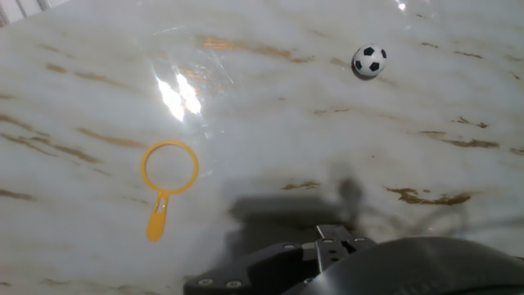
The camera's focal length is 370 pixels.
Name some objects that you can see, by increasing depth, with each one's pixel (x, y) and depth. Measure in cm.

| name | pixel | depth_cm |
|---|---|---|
| small soccer ball | [369, 61] | 40.5 |
| yellow magnifying glass | [155, 229] | 40.6 |

